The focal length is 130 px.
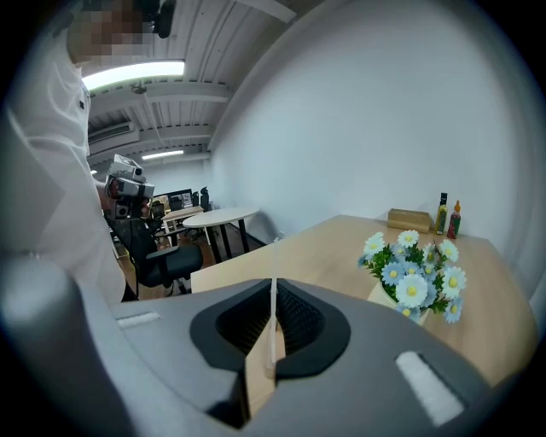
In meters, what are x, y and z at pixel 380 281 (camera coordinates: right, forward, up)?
(0.203, 0.189, -0.123)

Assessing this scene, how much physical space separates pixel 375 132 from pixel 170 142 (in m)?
6.542

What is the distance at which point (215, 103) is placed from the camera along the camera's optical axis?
8.149ft

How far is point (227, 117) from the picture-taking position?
7.722 feet

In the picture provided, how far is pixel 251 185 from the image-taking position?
6.943ft

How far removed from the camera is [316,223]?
1.185 meters

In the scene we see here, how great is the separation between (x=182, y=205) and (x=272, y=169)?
5.626 meters

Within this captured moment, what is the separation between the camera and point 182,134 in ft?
10.663

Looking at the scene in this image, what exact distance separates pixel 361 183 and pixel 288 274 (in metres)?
0.770

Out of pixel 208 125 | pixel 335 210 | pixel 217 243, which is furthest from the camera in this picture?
pixel 208 125

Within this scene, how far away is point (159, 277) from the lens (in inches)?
26.50

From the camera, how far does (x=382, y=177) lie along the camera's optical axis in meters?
0.624

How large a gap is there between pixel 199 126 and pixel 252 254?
4964 mm

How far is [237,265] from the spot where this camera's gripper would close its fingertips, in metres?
0.390

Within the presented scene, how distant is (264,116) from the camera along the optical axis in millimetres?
1403

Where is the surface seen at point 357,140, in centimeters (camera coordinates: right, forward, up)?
(54.9, 68.1, 50.0)

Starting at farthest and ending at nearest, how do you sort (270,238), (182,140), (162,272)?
(182,140)
(270,238)
(162,272)

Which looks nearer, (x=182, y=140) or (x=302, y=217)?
(x=302, y=217)

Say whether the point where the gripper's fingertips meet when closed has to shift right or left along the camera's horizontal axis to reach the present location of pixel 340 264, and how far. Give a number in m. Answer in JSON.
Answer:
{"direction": "right", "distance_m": 0.228}

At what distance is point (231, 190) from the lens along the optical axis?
3.054 meters

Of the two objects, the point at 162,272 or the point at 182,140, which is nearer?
the point at 162,272

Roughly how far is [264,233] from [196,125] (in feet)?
14.191

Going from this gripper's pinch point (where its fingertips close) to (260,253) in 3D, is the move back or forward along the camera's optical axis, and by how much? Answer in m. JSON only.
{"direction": "forward", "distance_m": 0.423}

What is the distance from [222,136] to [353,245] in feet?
11.991

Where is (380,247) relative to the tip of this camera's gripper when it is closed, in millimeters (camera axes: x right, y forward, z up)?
(167, 53, 6)

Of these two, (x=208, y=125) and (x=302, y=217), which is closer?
(x=302, y=217)

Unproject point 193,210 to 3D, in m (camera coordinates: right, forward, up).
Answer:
(-1.939, 2.795, 0.154)
